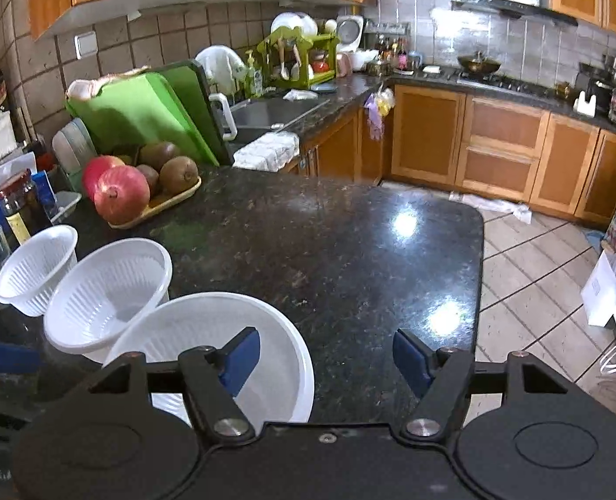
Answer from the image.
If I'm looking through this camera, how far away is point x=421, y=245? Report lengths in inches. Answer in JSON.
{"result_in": 13}
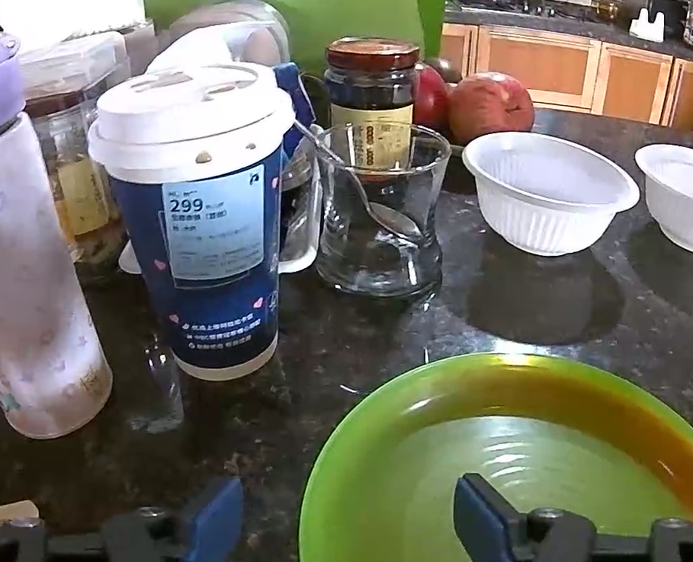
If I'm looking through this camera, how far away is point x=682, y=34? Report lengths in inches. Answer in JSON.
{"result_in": 92}
